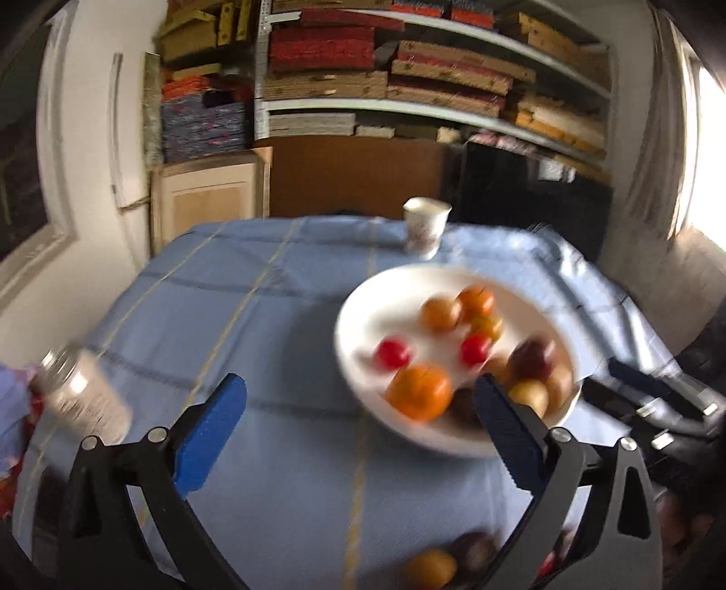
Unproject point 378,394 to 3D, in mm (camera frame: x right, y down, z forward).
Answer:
(15, 73, 206)

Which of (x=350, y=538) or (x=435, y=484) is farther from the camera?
(x=435, y=484)

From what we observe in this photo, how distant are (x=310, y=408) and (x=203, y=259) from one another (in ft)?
1.101

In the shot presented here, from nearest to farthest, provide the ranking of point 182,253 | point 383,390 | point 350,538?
point 350,538, point 383,390, point 182,253

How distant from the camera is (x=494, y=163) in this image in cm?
100.1

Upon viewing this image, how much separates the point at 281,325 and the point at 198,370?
106 millimetres

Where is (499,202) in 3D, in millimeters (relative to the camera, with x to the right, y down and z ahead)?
(633, -437, 1091)

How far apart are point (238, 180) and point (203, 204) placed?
209mm

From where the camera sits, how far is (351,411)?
22.1 cm

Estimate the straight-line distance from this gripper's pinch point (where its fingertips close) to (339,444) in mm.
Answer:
103

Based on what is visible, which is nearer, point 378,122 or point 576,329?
point 576,329

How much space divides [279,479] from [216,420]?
12.4cm

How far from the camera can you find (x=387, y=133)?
1.114 meters

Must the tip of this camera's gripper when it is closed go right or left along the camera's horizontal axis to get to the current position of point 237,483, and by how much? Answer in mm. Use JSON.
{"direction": "left", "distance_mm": 89}

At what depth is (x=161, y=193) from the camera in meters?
1.072

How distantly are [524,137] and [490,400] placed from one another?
4.828 feet

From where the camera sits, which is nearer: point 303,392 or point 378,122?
point 303,392

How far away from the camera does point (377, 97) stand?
0.966 m

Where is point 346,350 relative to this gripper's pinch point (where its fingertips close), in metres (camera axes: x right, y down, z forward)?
(-0.010, 0.009, 0.105)

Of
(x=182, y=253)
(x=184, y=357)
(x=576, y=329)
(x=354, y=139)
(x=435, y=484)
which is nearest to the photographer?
(x=435, y=484)

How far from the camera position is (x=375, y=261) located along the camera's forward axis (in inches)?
17.28

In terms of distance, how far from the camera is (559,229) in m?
1.129

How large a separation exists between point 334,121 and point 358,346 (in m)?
1.173

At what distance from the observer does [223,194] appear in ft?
3.617

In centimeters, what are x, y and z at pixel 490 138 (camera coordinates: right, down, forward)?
(63.8, -77.8, 107.9)

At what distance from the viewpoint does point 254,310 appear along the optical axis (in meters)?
0.320

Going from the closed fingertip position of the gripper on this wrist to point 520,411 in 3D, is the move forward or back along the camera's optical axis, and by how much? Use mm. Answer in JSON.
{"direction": "back", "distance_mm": 53}
